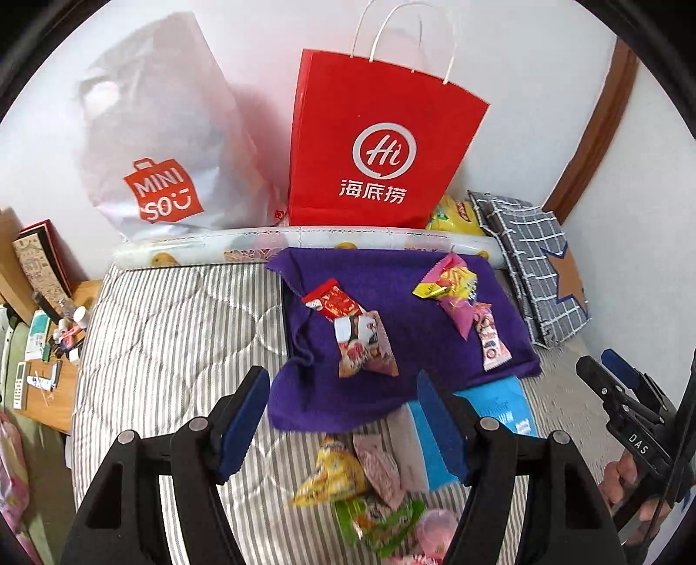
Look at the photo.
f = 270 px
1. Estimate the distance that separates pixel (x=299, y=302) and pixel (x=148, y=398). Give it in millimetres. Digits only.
208
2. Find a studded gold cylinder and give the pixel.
Not in this picture
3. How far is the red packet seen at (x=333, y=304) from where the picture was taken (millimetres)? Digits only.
300
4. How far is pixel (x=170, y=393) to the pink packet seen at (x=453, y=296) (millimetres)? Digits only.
355
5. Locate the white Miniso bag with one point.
(x=161, y=144)
